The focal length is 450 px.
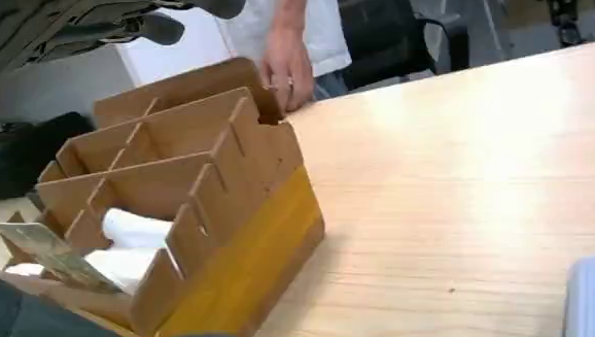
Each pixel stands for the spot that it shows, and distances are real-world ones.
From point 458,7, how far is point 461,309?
2822 millimetres

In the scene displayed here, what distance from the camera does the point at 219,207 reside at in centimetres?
24.3

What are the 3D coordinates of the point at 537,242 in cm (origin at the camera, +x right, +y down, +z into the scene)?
(12.7, 3.9, 25.0)

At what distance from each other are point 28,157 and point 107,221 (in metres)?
0.778

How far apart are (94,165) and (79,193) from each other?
0.061 meters

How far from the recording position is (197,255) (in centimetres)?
22.7

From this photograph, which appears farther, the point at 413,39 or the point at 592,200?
the point at 413,39

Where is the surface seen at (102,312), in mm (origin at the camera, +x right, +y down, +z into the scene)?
(-101, 74, 221)

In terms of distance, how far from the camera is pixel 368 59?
1.559 metres

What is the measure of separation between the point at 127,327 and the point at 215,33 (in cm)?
55.7

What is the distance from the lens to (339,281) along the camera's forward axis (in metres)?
0.277

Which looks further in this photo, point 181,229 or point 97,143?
point 97,143

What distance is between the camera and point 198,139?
31.0cm

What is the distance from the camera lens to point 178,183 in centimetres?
27.0

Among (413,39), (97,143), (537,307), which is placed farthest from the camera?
(413,39)

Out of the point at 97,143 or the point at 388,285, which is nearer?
the point at 388,285

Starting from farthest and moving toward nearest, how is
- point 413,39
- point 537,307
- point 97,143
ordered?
point 413,39
point 97,143
point 537,307

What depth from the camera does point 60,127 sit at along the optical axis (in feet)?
3.203

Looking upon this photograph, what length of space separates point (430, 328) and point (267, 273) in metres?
0.098

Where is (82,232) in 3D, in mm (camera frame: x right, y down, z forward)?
(-142, 42, 282)

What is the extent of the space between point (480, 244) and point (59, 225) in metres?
0.323

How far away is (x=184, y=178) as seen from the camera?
0.869 ft

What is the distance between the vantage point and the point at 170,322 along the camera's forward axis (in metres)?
0.211
